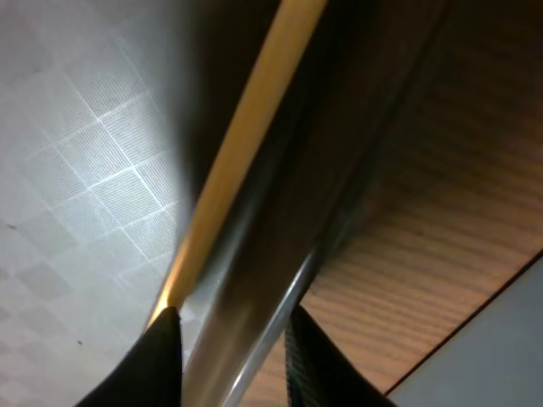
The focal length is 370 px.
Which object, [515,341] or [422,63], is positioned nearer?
[422,63]

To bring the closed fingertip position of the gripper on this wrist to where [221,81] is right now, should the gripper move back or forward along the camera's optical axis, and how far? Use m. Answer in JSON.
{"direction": "back", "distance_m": 0.021}

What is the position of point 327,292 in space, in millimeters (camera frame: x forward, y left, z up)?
(109, -16, -26)

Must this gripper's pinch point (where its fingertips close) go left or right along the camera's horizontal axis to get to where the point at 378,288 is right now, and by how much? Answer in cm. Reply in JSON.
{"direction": "right", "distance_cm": 4.0}

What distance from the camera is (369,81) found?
75 mm

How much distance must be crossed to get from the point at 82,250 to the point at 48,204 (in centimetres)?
1.6

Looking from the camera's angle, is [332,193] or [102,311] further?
[102,311]

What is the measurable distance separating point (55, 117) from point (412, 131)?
0.256 ft

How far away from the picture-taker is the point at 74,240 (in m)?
0.093

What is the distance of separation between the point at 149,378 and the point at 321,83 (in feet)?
0.214

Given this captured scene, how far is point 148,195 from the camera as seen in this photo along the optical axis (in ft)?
0.283

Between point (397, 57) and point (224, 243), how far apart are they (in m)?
0.058

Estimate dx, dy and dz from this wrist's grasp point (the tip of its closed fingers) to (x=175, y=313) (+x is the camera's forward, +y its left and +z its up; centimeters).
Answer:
(-0.3, 1.5, 0.6)

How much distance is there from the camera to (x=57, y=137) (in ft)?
0.255

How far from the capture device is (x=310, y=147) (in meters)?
0.082

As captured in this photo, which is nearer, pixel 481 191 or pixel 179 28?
pixel 179 28

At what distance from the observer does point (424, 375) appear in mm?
126

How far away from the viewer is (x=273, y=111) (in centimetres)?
7.6

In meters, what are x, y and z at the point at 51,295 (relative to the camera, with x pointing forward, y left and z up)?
(0.104, 0.066, -0.028)

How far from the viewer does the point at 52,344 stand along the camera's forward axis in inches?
4.55

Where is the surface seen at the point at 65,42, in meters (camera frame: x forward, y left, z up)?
(0.067, 0.040, 0.032)

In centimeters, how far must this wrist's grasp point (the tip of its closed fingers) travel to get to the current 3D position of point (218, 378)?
3.4

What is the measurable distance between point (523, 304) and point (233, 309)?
0.078 meters

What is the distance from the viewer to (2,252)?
94 millimetres
